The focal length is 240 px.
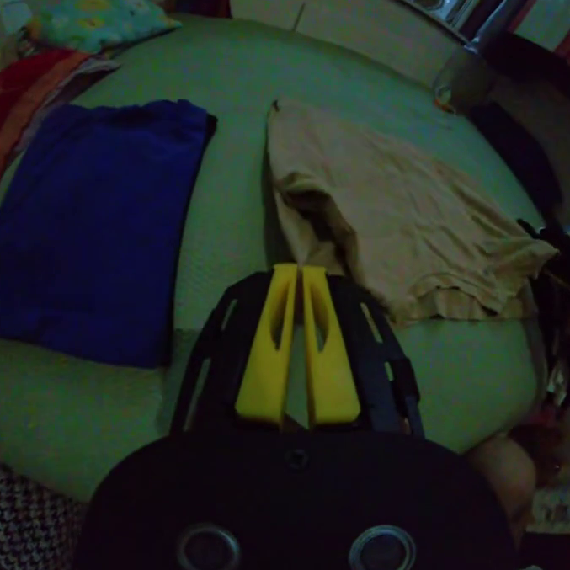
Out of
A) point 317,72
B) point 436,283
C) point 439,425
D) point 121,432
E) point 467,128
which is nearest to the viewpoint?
point 121,432

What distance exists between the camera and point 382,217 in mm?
375

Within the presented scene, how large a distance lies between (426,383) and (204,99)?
25.89 inches

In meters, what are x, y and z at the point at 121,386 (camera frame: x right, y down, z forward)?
(-0.176, 0.107, 0.207)

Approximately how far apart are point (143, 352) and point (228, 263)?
0.447 feet

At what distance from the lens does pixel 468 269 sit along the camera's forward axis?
15.39 inches

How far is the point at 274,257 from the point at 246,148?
0.208 m

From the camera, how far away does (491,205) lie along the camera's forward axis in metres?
0.495

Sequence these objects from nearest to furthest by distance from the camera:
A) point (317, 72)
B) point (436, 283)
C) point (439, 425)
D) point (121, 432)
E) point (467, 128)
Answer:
1. point (121, 432)
2. point (439, 425)
3. point (436, 283)
4. point (317, 72)
5. point (467, 128)

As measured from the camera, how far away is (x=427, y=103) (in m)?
0.902

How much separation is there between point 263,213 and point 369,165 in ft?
0.870

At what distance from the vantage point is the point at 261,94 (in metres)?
0.443

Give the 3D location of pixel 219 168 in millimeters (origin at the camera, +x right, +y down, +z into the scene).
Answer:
(-100, -173, 323)

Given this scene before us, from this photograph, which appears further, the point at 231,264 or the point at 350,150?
the point at 350,150

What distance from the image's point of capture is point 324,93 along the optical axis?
0.534m

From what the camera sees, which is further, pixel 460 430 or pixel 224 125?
pixel 224 125

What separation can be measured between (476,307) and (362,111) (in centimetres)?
59.4

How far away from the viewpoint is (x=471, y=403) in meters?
0.292

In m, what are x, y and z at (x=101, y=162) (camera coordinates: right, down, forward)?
(-0.255, -0.164, 0.243)

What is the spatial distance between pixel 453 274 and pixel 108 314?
1.733ft

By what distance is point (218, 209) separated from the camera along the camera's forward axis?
0.978 ft

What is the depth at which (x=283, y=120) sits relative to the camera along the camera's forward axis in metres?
0.383

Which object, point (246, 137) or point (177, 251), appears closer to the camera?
point (177, 251)
